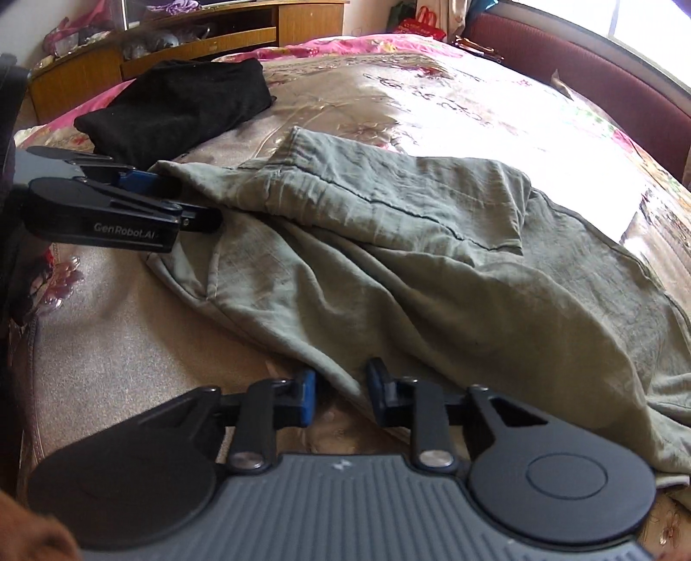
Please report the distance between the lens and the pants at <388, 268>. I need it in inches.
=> roughly 6.1 inches
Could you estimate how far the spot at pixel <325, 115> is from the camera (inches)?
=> roughly 13.3 inches
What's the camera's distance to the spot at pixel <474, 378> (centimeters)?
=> roughly 12.5 centimeters
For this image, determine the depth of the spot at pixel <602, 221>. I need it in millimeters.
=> roughly 281 millimeters
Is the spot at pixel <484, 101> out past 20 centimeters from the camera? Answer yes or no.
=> yes
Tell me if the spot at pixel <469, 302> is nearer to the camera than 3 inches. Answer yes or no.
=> no
